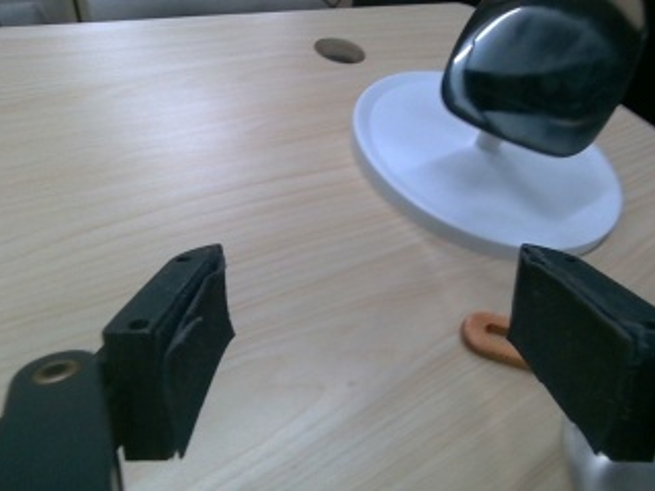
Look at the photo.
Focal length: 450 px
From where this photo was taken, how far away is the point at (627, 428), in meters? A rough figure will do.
about 0.07 meters

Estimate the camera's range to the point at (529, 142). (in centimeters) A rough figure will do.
about 26 centimeters

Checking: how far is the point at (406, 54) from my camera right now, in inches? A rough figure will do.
about 17 inches

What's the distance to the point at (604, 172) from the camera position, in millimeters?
about 341 millimeters

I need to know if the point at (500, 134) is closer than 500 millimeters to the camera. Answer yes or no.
yes

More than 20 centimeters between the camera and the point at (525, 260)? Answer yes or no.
no

